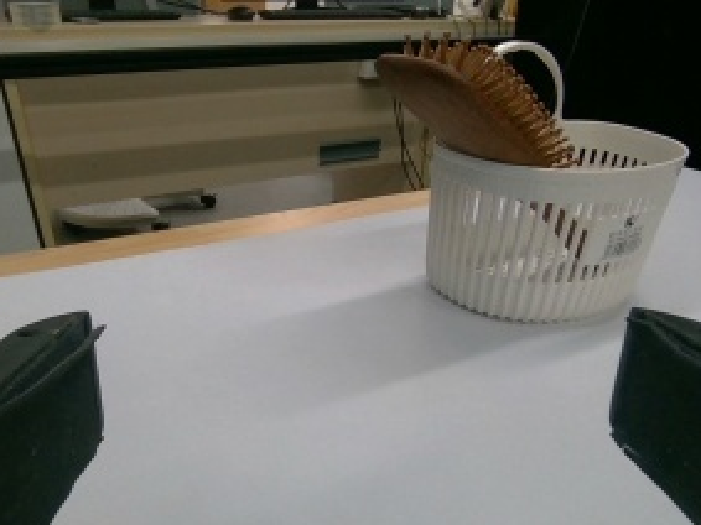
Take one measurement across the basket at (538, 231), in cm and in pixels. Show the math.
Actual size ≈ 13.7 cm
Edges: (429, 221), (660, 221)
Apparent size = 660 − 429 = 231 px
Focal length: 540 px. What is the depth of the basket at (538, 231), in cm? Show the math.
Depth = focal length × actual size ÷ apparent size = 540 × 13.7 ÷ 231 = 32.0 cm
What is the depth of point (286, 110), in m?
1.50
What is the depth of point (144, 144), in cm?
139.5
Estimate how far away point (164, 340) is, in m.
0.33
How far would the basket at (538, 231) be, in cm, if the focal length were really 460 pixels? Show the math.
Depth = focal length × actual size ÷ apparent size = 460 × 13.7 ÷ 231 = 27.3 cm
